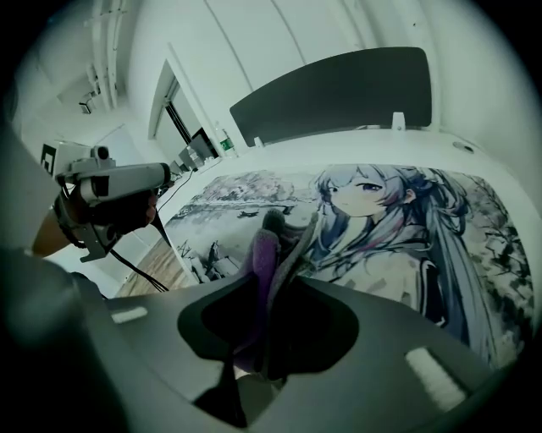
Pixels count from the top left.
Depth reading at the cloth at 262,254? A rough figure will do. Reply in plain English.
I'd estimate 0.09 m.

Depth reading at pixel 302,194? A rough figure will do. Reply in plain English.
I'd estimate 0.21 m.

Depth reading at pixel 326,161? A rough figure will do. Reply in plain English.
I'd estimate 0.26 m.

Depth reading at pixel 250,117? A rough figure will do. Reply in plain English.
I'd estimate 0.52 m.

Depth reading at pixel 239,150? A rough figure will do. Reply in plain English.
I'd estimate 0.86 m.

Depth reading at pixel 246,205? A rough figure will do. Reply in plain English.
I'd estimate 0.25 m.

Work out how much farther pixel 165,282 lies from the camera than pixel 177,219 does. A rough figure will do. Reply in plain English.
Approximately 0.89 m.

Could you work out the distance between the cloth at 262,254 and pixel 239,150? A rough figure will do. Reply in plain English.
That's roughly 0.93 m.

